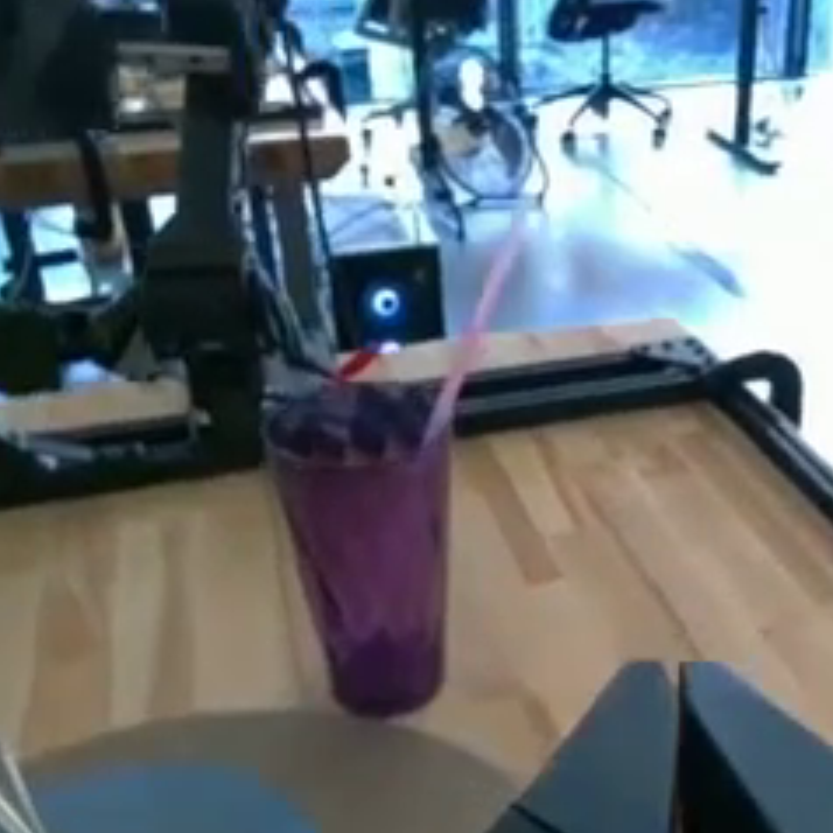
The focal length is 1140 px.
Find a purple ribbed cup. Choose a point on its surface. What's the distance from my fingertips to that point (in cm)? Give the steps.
Where the fingertips would meet: pixel (696, 720), depth ≈ 10.9 cm
Purple ribbed cup: pixel (358, 467), depth ≈ 50.8 cm
Ahead = object depth − fingertip depth = 50.8 − 10.9 = 39.9 cm
Right of the fingertips ≈ -11.1 cm
Down from the fingertips ≈ -4.5 cm
Straight-line distance = √(ahead² + right² + down²) = √(39.9² + (-11.1)² + (-4.5)²) = 41.7 cm
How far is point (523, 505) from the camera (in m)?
0.776
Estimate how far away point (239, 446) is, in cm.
81.4
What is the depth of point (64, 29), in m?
0.468
